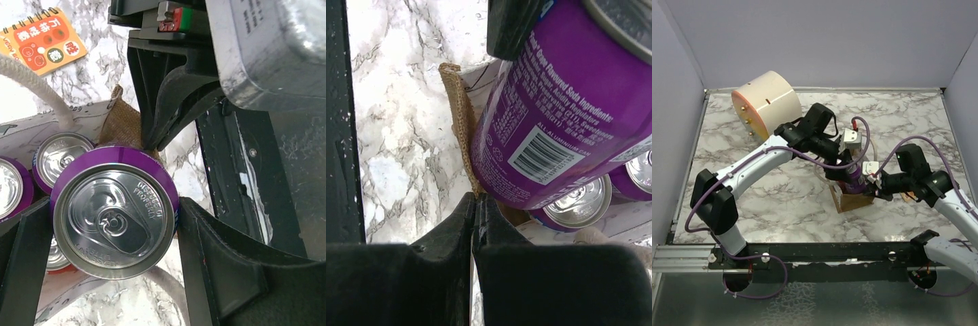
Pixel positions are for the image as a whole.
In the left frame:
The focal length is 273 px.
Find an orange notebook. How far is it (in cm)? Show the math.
Pixel: (39, 40)
Opposite edges: (27, 19), (52, 71)
Apparent size = sqrt((52 - 27)^2 + (71 - 19)^2) = 58 px
Physical size: about 8.2 cm
Distance = focal length * physical size / apparent size = 273 * 8.2 / 58 = 38.6 cm
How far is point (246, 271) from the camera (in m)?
0.061
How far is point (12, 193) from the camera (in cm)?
23.0
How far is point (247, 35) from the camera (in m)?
0.069
